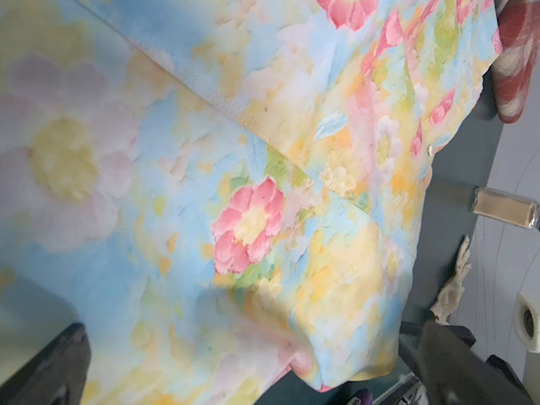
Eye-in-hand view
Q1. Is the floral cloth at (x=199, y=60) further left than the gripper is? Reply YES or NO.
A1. YES.

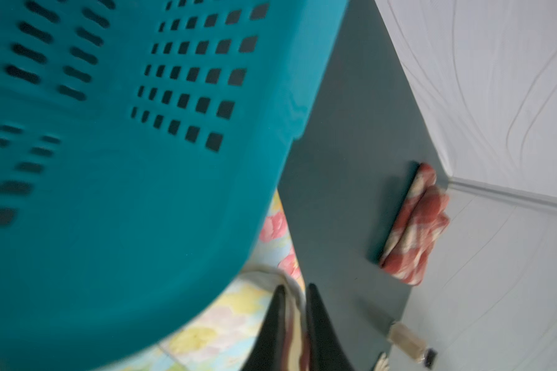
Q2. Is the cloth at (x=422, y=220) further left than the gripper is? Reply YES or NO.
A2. NO.

